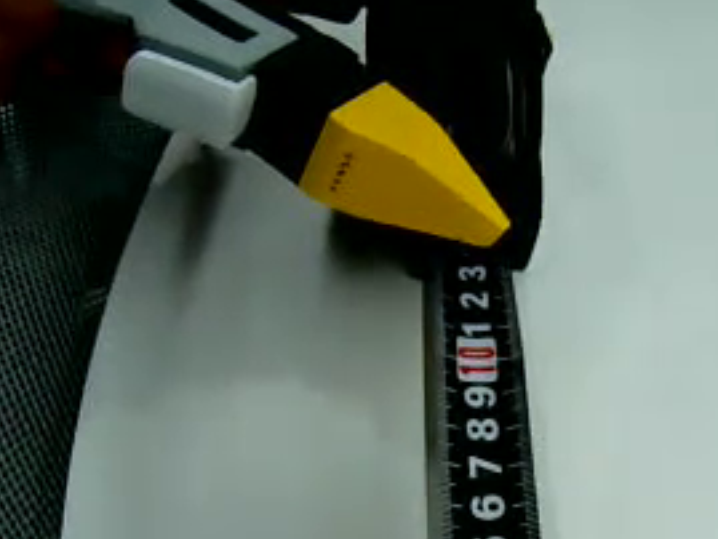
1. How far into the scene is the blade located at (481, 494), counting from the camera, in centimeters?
11.1 cm
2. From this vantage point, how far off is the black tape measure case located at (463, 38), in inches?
5.6 in
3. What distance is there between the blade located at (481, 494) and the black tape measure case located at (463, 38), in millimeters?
115 mm
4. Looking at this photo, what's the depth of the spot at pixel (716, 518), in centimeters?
11.1 cm
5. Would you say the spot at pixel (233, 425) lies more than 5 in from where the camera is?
Yes
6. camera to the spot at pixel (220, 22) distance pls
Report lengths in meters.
0.130 m
